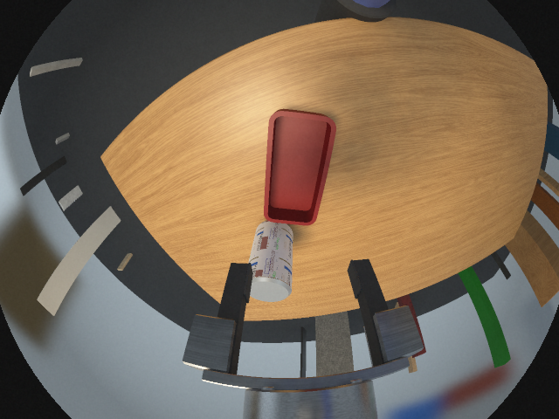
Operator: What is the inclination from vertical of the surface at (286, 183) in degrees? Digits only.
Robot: 90
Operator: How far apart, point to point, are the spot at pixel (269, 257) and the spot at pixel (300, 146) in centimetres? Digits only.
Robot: 15.2
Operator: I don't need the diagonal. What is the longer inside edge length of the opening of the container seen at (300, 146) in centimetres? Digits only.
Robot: 14.3
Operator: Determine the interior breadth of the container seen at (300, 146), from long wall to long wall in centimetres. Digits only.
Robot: 6.4
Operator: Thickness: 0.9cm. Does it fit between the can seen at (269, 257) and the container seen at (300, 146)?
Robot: yes
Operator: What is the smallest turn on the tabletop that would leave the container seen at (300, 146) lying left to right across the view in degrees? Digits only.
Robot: 85
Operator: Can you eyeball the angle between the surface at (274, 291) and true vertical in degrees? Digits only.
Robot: 90
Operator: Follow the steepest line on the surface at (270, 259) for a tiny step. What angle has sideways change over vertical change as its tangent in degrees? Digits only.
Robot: 0
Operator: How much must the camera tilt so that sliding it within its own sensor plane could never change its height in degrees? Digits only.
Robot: 35
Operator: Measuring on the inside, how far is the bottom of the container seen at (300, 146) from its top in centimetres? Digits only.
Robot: 3.0
